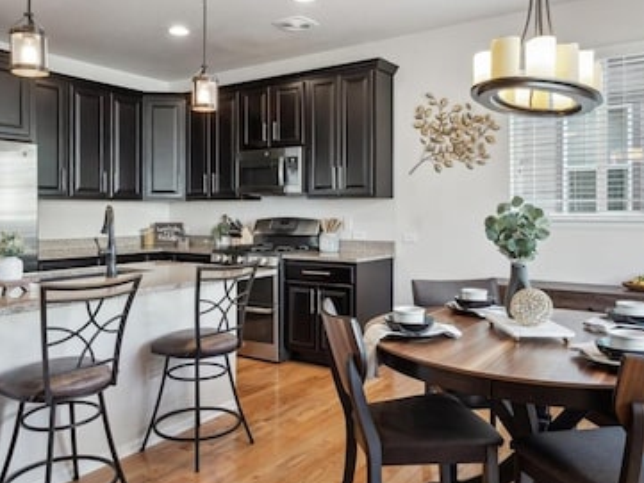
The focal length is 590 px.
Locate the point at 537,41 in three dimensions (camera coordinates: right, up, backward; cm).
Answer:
(76, 71, -207)

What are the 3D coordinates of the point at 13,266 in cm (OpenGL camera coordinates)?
(-146, -12, -273)

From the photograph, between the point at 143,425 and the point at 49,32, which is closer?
the point at 143,425

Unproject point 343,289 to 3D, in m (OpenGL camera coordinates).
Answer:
(0.16, -0.37, -4.66)

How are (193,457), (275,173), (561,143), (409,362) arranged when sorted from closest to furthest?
(409,362) < (193,457) < (561,143) < (275,173)

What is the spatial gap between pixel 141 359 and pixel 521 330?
189cm

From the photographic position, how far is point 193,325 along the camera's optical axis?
337 centimetres

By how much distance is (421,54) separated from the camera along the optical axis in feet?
15.7

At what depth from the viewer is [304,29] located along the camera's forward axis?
4633 mm

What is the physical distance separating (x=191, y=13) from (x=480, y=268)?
2.93m

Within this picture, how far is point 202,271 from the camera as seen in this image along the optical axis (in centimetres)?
292

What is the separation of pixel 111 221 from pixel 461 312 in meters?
1.84

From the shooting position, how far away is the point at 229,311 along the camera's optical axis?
3524 millimetres

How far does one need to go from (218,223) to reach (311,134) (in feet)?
4.64

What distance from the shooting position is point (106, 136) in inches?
215

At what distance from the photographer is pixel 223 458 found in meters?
3.02

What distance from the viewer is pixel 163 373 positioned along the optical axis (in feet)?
10.3

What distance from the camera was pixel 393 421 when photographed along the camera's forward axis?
2246 mm

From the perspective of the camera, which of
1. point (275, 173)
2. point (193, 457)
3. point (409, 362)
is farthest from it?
point (275, 173)

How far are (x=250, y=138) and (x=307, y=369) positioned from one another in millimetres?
2216

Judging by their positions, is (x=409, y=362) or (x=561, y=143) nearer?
(x=409, y=362)

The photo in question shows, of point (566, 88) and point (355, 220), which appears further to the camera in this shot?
point (355, 220)

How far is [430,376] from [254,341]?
3.23 m
